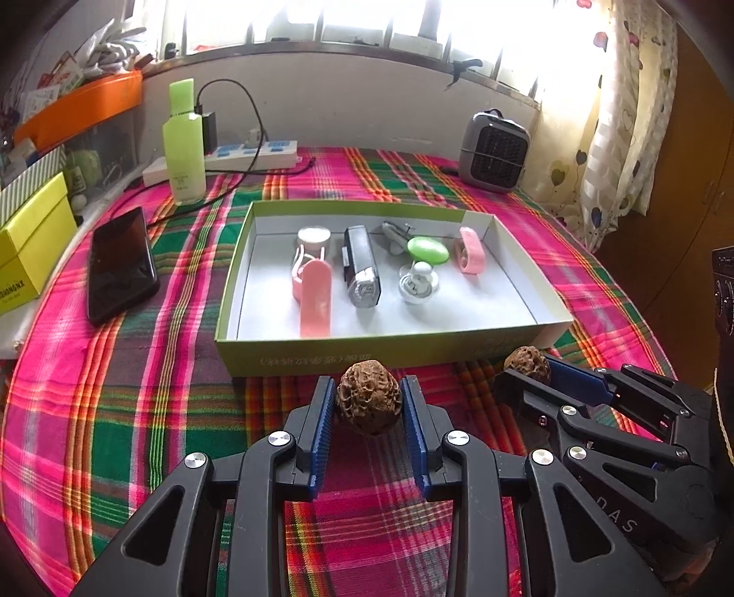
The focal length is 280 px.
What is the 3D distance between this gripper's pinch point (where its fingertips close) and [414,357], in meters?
0.042

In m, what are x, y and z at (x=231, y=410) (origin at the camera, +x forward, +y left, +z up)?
(0.136, 0.074, -0.054)

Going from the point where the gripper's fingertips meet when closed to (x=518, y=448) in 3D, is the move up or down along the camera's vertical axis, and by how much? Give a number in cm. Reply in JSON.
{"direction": "down", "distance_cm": 5.0}

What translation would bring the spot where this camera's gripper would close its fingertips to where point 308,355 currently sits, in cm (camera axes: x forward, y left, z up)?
(1.0, 2.9, 1.3)

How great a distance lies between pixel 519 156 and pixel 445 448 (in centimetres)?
48.0

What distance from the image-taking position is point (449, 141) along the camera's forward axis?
0.568 meters

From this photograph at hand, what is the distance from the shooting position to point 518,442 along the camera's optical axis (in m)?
0.145

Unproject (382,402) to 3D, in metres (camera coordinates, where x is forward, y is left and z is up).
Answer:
(0.102, -0.006, -0.033)

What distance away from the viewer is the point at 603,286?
0.960 feet

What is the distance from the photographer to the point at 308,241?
0.210 meters

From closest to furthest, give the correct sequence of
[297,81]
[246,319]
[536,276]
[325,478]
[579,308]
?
[325,478] < [246,319] < [536,276] < [579,308] < [297,81]

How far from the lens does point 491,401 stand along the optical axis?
163mm

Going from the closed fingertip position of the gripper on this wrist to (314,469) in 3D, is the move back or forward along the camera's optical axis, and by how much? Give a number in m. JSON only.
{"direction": "back", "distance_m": 0.060}

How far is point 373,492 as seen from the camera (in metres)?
0.120

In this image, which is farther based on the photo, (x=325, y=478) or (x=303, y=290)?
(x=303, y=290)

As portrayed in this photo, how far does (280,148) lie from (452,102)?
422 millimetres

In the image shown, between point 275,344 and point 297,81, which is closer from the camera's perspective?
point 275,344

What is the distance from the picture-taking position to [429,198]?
0.348 meters

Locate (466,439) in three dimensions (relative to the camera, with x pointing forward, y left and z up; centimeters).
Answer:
(7.6, -3.0, -3.9)

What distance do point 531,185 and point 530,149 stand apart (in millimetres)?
104

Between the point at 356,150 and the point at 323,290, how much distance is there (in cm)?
41.3

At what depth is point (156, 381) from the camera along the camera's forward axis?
13.6 cm

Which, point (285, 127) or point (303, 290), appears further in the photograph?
point (285, 127)

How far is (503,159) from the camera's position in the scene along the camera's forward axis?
37.7 cm

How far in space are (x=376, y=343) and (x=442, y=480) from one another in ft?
0.277

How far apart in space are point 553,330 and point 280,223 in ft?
0.790

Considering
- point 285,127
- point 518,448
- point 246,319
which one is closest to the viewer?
point 518,448
